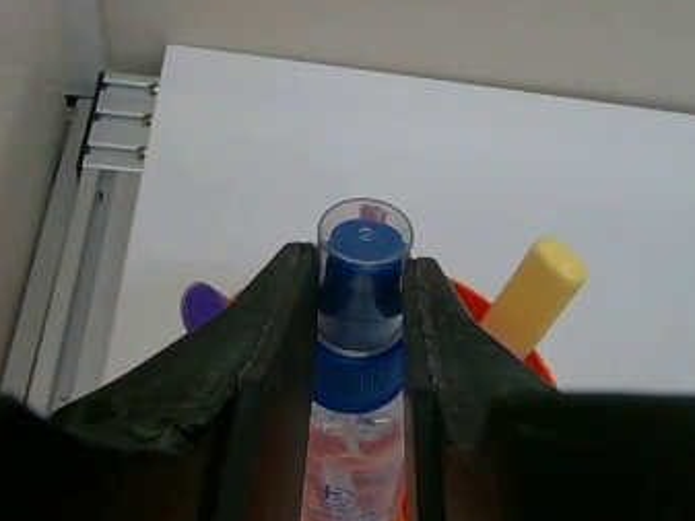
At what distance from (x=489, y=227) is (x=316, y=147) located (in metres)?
0.119

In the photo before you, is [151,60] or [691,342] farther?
[151,60]

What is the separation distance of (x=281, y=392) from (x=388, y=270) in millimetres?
48

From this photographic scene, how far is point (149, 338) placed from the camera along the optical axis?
0.407 metres

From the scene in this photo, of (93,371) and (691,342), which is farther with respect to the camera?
(691,342)

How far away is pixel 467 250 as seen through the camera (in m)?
0.480

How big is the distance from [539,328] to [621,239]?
0.750ft

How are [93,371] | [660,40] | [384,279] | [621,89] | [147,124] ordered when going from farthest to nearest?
[621,89] → [660,40] → [147,124] → [93,371] → [384,279]

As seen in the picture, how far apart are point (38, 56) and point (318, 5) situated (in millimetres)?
175

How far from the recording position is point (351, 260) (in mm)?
131

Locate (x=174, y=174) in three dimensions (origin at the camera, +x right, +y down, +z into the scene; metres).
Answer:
(-0.100, -0.051, 0.475)

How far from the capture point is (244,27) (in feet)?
1.746

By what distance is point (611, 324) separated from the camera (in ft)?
1.527

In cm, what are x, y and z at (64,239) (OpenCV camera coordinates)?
(-15.8, -1.2, 46.4)

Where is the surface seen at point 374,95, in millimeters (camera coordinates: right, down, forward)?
(19, -113, 549)

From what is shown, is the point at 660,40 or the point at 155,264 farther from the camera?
the point at 660,40

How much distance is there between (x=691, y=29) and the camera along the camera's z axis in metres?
0.538

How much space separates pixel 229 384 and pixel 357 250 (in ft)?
0.161

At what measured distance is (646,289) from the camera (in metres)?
0.486

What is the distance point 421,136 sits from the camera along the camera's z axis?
1.745 ft

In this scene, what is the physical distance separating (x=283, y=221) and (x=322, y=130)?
82 millimetres

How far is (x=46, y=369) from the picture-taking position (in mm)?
410

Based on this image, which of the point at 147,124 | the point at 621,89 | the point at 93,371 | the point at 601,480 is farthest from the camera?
the point at 621,89
